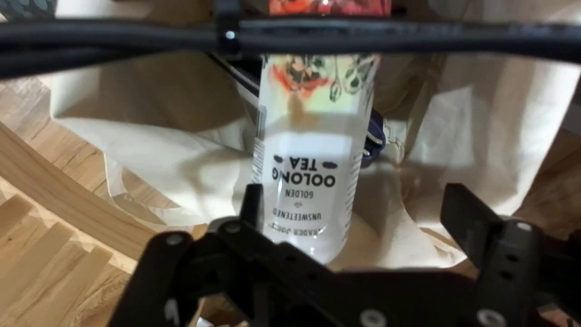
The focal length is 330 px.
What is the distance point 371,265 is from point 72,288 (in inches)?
11.66

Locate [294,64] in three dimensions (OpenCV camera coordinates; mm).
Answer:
(1, -51, 169)

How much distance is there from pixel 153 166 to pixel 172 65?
0.10m

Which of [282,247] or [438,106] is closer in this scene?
[282,247]

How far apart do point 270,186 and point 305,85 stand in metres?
0.06

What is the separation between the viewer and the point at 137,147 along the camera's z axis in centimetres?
17.7

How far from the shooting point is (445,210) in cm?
15.9

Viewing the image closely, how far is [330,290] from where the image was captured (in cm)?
7.9

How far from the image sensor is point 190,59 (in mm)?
274

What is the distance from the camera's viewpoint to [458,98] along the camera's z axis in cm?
25.2

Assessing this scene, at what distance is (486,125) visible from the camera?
0.21m

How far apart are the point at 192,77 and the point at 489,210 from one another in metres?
0.23

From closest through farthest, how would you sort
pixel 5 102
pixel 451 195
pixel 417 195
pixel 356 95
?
pixel 451 195, pixel 356 95, pixel 417 195, pixel 5 102

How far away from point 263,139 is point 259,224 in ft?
0.24

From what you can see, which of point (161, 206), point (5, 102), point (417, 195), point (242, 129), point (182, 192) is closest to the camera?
point (182, 192)

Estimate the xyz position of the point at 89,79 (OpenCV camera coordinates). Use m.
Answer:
(-0.094, -0.039, 0.154)

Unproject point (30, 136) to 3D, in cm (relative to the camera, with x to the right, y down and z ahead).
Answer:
(-77.1, -8.0, 98.0)

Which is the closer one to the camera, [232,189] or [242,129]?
[232,189]

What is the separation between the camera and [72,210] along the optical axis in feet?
1.18

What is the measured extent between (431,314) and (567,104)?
5.31 inches

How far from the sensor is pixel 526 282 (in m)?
0.08

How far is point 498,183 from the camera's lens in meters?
0.20

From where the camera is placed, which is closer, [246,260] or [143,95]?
[246,260]
